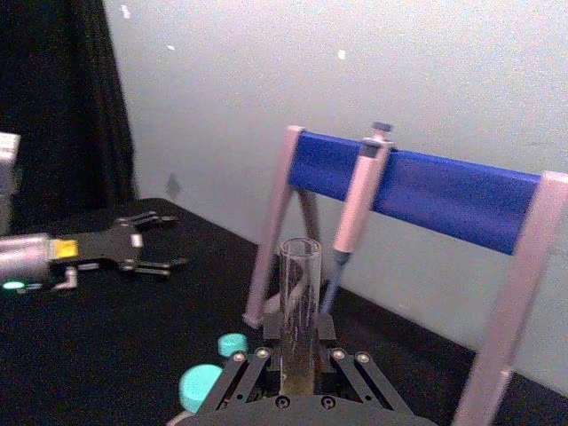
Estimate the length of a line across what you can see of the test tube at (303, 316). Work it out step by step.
Real span ≈ 1.4 cm
Endpoints: (282, 316), (316, 316)
Span in pixels = 316 - 282 = 34 px
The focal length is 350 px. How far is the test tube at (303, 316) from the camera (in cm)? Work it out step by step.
Depth = focal length · real span / span in pixels = 350 · 1.4 / 34 = 14.4 cm
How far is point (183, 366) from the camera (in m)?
0.424
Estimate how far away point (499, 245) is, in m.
0.295
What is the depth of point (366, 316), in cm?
52.5
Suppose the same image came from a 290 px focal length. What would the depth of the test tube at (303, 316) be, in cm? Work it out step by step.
Depth = focal length · real span / span in pixels = 290 · 1.4 / 34 = 11.9 cm
